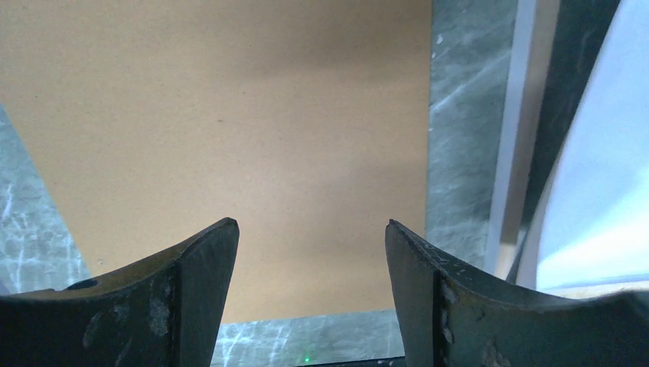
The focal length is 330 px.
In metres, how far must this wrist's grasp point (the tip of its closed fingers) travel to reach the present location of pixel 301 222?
0.134

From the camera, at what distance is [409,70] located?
23.3 centimetres

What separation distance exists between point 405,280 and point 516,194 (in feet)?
0.706

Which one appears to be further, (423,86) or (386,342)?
(386,342)

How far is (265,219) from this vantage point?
0.922ft

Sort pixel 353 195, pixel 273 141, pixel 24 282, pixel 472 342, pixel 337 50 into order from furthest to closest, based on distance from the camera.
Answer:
pixel 24 282 → pixel 353 195 → pixel 273 141 → pixel 337 50 → pixel 472 342

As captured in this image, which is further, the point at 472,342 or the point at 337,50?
the point at 337,50

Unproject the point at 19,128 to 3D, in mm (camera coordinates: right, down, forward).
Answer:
(-228, -43, 245)

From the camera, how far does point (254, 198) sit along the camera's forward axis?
10.69 inches

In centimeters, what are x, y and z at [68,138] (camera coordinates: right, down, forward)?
(-19.4, -3.6, 24.8)

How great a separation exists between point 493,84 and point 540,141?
6.5cm

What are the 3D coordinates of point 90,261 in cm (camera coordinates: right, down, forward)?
(-21.3, 6.9, 29.9)

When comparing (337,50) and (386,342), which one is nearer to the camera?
(337,50)

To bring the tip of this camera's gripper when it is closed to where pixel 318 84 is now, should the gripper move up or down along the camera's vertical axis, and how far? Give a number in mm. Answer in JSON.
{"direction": "up", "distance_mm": 89}

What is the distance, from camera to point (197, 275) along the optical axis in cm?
10.2

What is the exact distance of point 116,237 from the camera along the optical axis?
28.6 centimetres

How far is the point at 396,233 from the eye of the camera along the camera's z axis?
12.6cm

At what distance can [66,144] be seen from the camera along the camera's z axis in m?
0.250

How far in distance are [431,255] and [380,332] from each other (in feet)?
0.932

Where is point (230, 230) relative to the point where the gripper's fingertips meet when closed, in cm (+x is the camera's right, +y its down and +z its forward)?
(-3.2, 0.1, -1.2)

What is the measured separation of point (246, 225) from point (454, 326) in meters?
0.232

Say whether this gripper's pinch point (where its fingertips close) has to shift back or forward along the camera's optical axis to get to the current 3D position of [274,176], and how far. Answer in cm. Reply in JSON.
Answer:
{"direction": "forward", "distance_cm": 11.4}

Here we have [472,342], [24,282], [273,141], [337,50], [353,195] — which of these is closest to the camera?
[472,342]

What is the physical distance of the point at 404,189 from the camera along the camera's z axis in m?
0.272

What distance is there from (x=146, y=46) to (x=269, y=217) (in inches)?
6.06

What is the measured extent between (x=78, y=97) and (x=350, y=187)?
211mm

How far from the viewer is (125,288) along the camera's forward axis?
7.1cm
